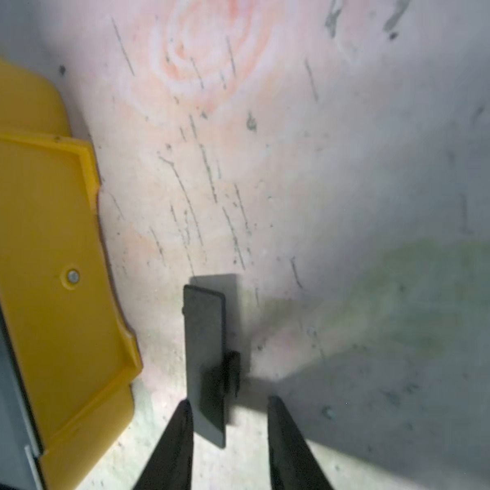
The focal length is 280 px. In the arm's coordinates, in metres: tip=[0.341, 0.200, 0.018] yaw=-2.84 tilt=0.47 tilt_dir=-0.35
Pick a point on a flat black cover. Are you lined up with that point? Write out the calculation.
Flat black cover: at (206, 339)
Where the gripper would land: (226, 407)
Offset right in the image ≈ -0.008 m
Offset up in the image ≈ 0.022 m
Image right, in the arm's axes = (cos(yaw), sin(yaw)) = (cos(-2.84), sin(-2.84)) = (-0.955, -0.297)
Image up, in the arm's axes = (-sin(yaw), cos(yaw)) = (0.297, -0.955)
Move = offset right × image right + offset up × image up = -0.008 × (-0.955, -0.297) + 0.022 × (0.297, -0.955) = (0.014, -0.019) m
Target = tip + move = (0.341, 0.200) + (0.014, -0.019) = (0.355, 0.181) m
Distance to move = √(0.014² + (-0.019)²) = 0.024 m
Lined up (within 0.02 m)? 0.024 ≥ 0.02, so no
